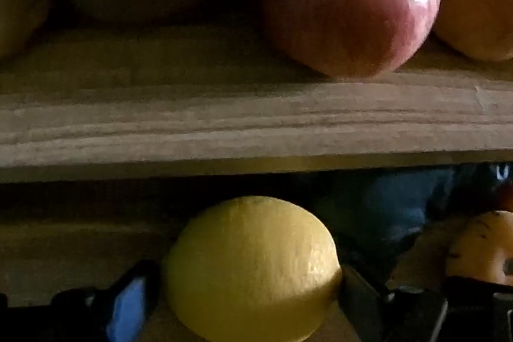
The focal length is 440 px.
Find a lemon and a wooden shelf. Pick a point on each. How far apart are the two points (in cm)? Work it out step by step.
Lemon: pixel (253, 272), depth ≈ 12.7 cm
Wooden shelf: pixel (245, 111), depth ≈ 14.1 cm
Gap in the image plane ≈ 5.0 cm
Depth gap = 14.1 − 12.7 = 1.4 cm
Distance = √(gap in the image plane² + depth gap²) = √(5.0² + 1.4²) = 5.2 cm
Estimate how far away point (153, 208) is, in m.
0.188
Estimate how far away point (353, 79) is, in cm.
15.3
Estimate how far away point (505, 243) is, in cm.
16.6
